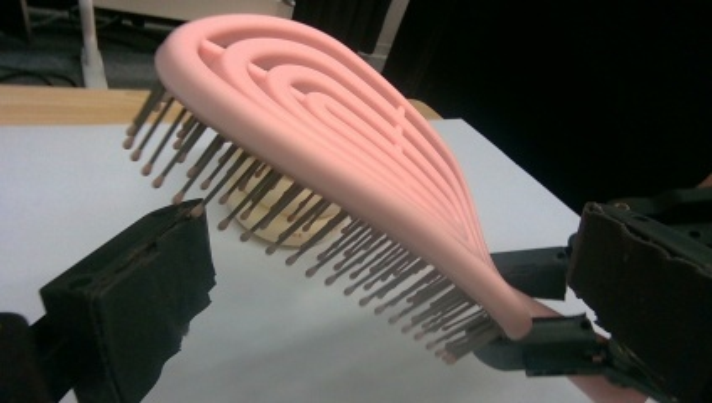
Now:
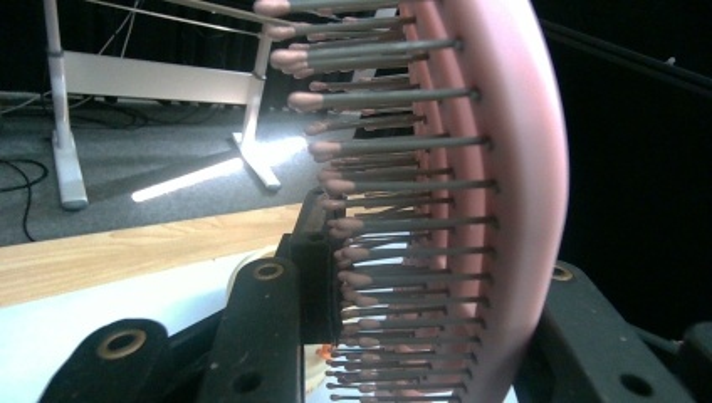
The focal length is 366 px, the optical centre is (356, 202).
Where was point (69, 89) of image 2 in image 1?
[95, 3]
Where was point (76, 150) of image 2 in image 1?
[104, 69]
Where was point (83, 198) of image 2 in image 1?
hidden
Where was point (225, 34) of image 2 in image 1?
out of view
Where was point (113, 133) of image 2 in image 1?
[140, 56]
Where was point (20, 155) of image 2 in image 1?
[51, 70]
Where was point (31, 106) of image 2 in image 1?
[59, 23]
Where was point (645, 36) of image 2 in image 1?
out of view
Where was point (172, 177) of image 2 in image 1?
hidden
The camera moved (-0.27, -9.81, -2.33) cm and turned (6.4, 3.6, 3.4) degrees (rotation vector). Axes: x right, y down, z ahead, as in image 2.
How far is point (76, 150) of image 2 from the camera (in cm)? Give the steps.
Match in image 1: (104, 69)
Lens distortion: small
Corrected for the turn = (104, 69) rotated by (-6.4, -3.6, -3.4) degrees = (71, 124)
Disparity in y = 124 - 150 = -26 px
Pixels from centre = 124 - 202 = -78 px
Depth = (focal length × move down - pixels from centre × move ahead) / disparity = (366 × (-9.81) - (-78) × (-2.33)) / (-26) = (-3590.46 - 181.74) / (-26) = -3772.2 / (-26) = 145.1 cm
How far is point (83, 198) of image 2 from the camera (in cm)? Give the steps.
Match in image 1: hidden, so can't triangulate
Depth by eye ≈ 122.3 cm
